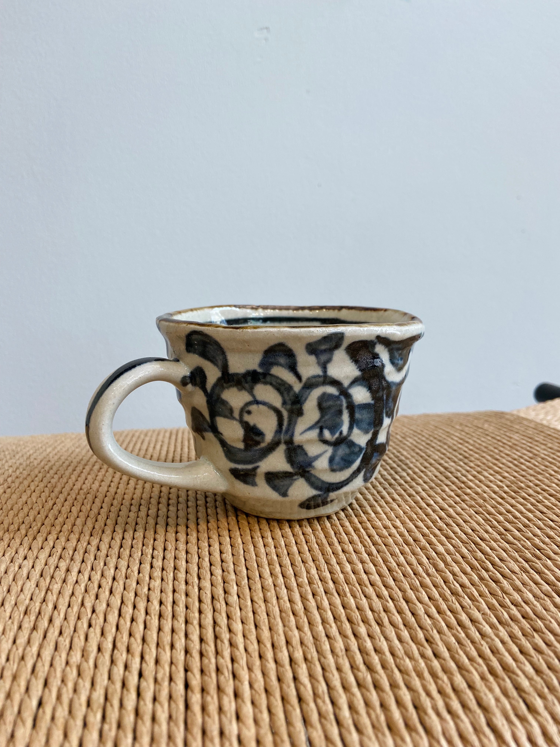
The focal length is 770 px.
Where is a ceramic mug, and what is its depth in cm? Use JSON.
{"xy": [271, 402], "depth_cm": 27.1}
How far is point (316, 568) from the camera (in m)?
0.267
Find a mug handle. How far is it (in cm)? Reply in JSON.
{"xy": [122, 456], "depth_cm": 27.9}
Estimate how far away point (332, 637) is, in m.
0.233
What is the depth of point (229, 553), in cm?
27.6
